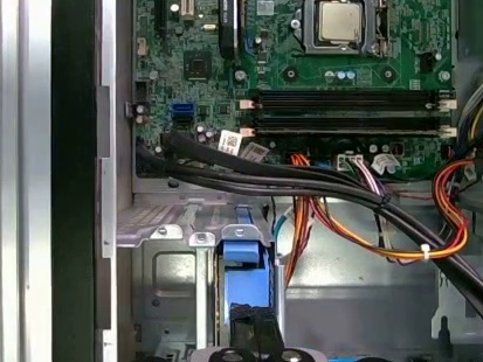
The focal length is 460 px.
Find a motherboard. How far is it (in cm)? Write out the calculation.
Position in the image: (294, 13)
Edge pixels: (134, 14), (452, 20)
Size in the image = sqrt((452 - 134)^2 + (20 - 14)^2) = 318 px
True size ≈ 24.4 cm
Distance from the camera = focal length * true size / size in the image = 460 * 24.4 / 318 = 35.3 cm
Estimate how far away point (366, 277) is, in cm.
36.8
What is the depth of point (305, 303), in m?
0.37
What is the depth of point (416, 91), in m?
0.35
